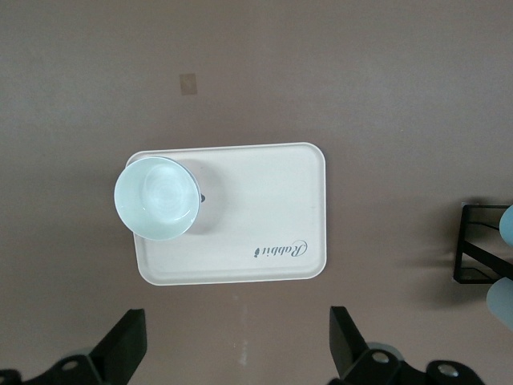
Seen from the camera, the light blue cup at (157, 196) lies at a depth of 0.477m.
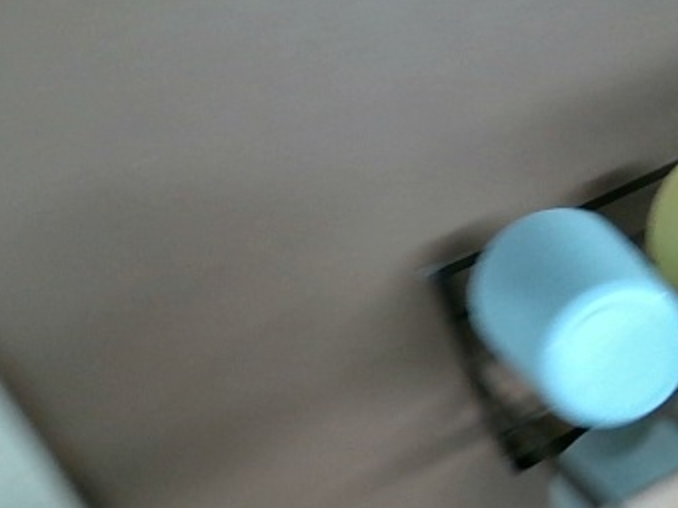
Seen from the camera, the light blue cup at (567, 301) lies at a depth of 0.294m.
